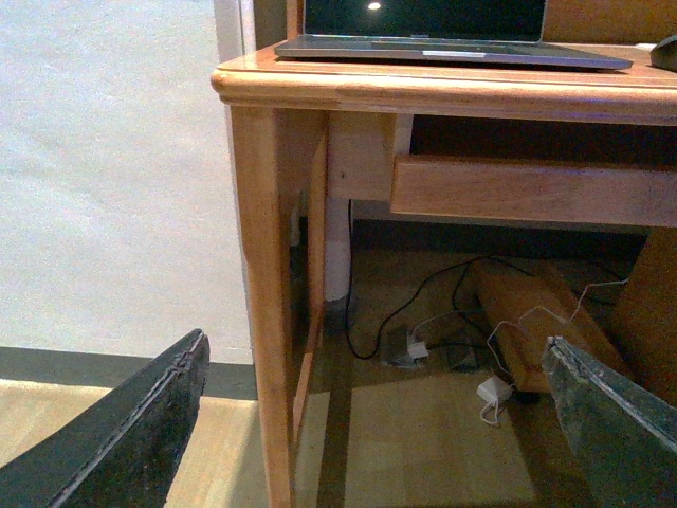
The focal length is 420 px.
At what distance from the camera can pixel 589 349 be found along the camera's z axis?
1.00 m

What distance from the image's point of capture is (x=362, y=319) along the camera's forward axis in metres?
1.18

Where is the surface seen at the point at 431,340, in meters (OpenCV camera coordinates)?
(0.248, 0.213, 1.124)

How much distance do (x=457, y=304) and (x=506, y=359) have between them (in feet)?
0.81

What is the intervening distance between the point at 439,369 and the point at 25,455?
1052mm

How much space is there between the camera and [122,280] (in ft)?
2.59

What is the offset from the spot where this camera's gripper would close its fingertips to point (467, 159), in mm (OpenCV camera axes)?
(92, -100, 227)

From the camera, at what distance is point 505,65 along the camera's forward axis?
359 mm

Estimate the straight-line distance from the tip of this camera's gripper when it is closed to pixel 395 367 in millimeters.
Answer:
979

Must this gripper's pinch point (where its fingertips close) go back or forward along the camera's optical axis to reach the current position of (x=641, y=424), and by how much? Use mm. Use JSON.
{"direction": "back", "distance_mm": 28}

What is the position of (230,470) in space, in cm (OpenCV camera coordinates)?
(-20.9, 40.6, 81.0)

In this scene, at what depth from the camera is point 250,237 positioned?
0.40m

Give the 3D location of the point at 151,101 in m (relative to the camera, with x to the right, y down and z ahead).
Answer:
(-0.273, -0.233, 0.615)

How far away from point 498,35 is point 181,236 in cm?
57.2

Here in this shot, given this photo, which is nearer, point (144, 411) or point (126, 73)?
point (144, 411)

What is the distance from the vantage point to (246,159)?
13.89 inches

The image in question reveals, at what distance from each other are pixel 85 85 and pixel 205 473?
700mm

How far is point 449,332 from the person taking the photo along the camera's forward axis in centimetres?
114.9

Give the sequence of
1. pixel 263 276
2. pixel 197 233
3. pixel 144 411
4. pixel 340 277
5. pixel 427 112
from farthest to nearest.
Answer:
pixel 340 277 → pixel 197 233 → pixel 263 276 → pixel 427 112 → pixel 144 411

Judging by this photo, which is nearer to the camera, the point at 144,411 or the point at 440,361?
the point at 144,411

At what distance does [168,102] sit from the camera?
2.019ft

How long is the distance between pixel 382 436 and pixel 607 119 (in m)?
0.76

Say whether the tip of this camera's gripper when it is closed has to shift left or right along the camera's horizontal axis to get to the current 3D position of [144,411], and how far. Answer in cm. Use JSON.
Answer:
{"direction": "left", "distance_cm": 4.2}

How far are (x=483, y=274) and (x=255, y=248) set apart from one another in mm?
1015

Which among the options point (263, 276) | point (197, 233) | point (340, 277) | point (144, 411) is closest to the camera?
point (144, 411)

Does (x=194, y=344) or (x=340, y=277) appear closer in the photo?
(x=194, y=344)

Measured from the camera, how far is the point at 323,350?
1.08 m
